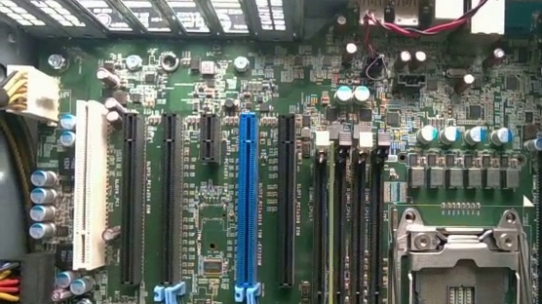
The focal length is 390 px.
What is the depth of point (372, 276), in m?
0.209
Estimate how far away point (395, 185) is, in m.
0.213
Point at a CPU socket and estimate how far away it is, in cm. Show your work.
Pixel: (463, 295)
Edge pixels: (393, 301), (531, 303)
Span in the image = sqrt((531 - 393)^2 + (303 - 301)^2) = 138 px
Physical span: about 7.8 cm
Distance from the camera = focal length * physical span / span in the image = 390 * 7.8 / 138 = 22.0 cm
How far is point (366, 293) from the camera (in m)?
0.209
